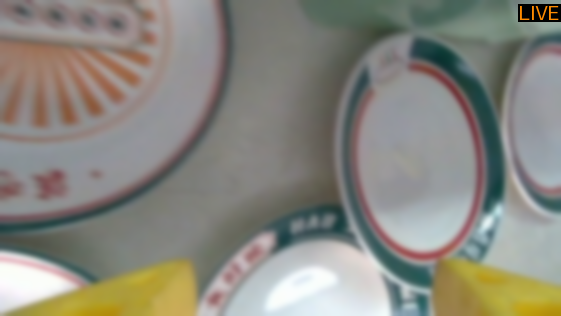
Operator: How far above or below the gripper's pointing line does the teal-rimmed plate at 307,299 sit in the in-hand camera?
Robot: 5.1 inches down.
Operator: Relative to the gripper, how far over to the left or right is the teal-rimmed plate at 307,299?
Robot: Roughly 0.1 inches to the left.
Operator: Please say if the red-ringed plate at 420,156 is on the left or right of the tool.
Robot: Hmm, right.
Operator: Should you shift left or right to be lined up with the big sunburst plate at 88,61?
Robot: Left, I think.
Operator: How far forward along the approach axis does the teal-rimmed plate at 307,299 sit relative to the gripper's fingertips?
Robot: It's 4.2 inches.
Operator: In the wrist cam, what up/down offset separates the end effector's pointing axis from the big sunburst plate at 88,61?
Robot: A correction of 0.8 inches up.
